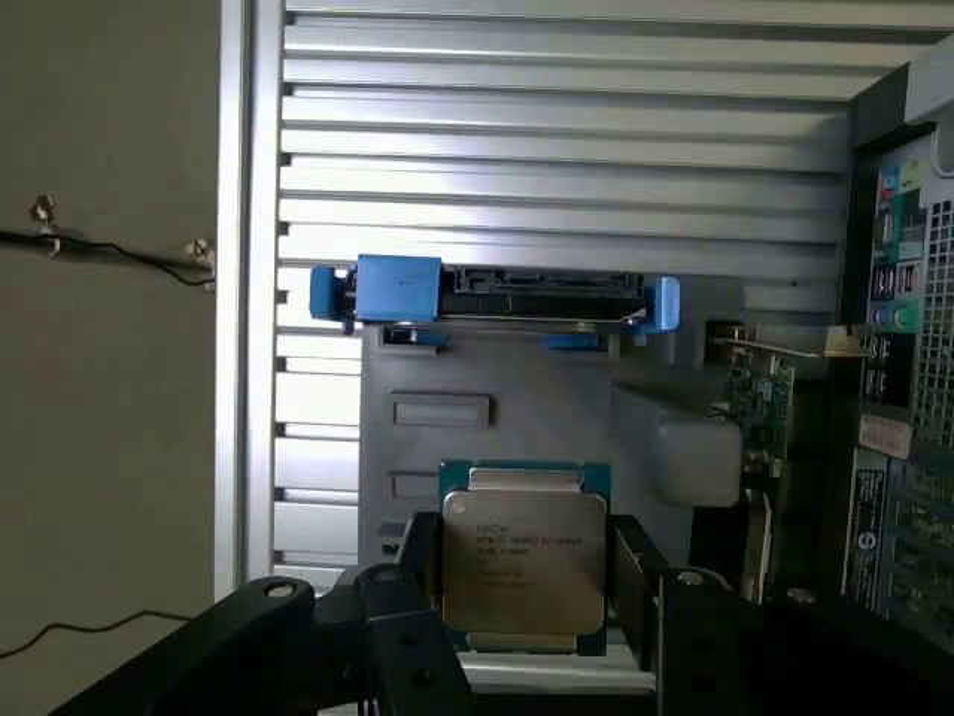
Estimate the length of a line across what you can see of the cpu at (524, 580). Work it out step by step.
Physical size ≈ 4.3 cm
Endpoints: (524, 464), (524, 649)
Size in pixels = 649 - 464 = 185 px
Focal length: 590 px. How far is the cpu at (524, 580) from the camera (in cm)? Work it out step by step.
Distance from the camera = focal length * physical size / size in pixels = 590 * 4.3 / 185 = 13.7 cm
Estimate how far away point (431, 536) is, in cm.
12.9
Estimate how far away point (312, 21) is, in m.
0.330
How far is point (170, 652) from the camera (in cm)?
7.9
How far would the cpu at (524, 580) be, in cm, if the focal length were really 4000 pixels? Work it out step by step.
Distance from the camera = focal length * physical size / size in pixels = 4000 * 4.3 / 185 = 93.0 cm
